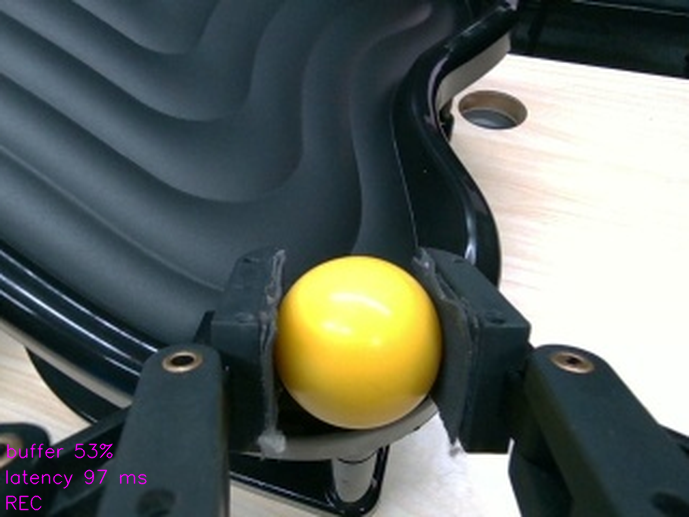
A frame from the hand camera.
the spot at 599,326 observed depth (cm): 25
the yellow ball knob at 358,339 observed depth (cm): 8
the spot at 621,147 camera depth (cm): 33
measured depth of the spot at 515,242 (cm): 28
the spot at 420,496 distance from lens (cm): 20
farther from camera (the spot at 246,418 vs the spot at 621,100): spot at 621,100
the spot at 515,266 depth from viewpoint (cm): 27
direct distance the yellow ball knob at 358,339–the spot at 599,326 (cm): 21
